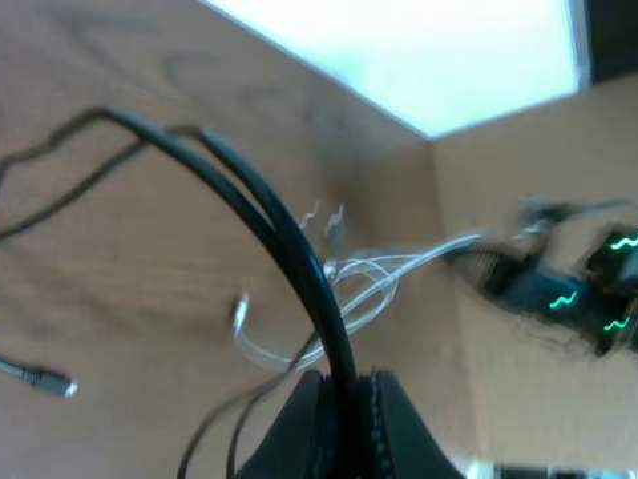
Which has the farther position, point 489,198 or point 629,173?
point 489,198

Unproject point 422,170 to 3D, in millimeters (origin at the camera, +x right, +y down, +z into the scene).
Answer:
(247, -163, 1017)

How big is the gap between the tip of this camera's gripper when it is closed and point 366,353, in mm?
590

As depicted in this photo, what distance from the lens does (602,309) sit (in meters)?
0.430

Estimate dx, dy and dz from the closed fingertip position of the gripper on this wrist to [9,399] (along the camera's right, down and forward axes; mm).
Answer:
(-205, 70, 197)

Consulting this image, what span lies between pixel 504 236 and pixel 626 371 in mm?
384

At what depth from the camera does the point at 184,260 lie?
42.1 centimetres

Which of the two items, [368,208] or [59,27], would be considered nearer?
[59,27]

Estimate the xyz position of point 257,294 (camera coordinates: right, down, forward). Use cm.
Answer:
(-6.8, 6.2, 49.3)

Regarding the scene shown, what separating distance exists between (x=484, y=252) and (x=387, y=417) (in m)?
0.444

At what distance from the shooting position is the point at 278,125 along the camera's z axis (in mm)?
580

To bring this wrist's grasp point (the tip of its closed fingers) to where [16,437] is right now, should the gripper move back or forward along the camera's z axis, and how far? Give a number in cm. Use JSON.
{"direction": "forward", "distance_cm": 19.6}

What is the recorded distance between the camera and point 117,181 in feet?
1.244

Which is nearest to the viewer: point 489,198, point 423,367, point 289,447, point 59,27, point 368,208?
point 289,447

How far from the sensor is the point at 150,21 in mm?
436

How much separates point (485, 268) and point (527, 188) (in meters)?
0.611

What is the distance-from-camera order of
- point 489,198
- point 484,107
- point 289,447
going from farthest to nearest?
point 489,198
point 484,107
point 289,447

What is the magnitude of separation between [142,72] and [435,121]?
74.7 cm

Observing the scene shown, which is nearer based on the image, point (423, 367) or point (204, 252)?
point (204, 252)

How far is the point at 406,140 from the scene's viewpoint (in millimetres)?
967

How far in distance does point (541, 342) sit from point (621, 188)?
38.1cm

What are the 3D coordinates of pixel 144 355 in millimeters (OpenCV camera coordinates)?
(-145, 97, 370)

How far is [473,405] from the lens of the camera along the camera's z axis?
40.98 inches

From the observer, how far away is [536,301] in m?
0.439

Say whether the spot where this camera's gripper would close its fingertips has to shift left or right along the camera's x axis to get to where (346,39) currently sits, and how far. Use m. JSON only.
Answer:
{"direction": "right", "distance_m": 0.034}

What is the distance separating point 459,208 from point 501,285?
0.653 meters

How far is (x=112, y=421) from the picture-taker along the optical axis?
0.340m
